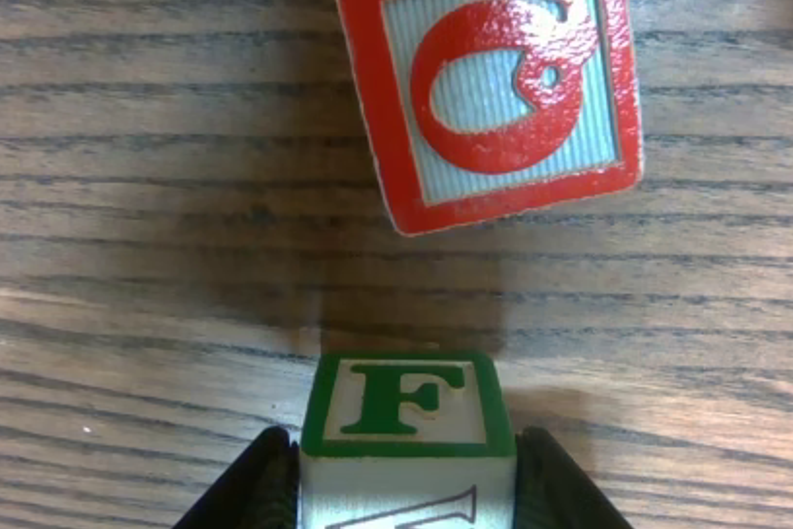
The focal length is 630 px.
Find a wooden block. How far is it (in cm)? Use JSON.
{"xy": [407, 438], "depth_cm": 8.6}
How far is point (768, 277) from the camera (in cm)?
10.7
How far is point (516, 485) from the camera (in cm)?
8.4
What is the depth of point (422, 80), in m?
0.068
